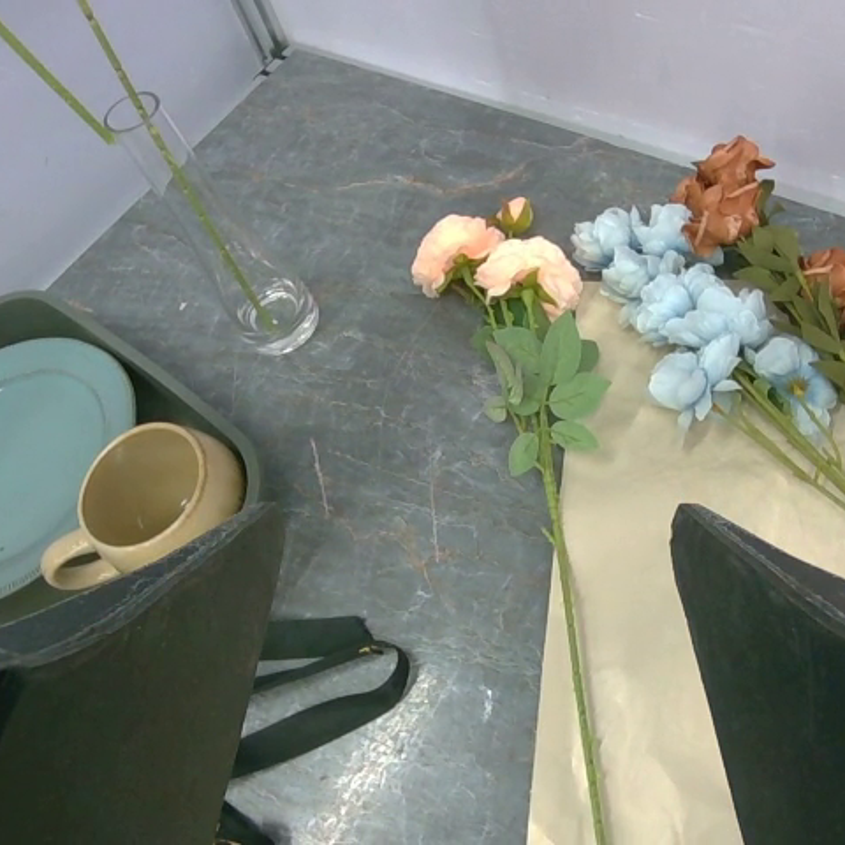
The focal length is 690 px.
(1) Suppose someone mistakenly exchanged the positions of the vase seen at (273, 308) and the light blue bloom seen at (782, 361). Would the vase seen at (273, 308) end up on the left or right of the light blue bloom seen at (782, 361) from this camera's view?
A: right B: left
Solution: A
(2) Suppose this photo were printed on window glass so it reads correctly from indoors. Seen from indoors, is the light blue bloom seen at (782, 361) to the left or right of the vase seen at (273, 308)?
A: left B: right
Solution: B
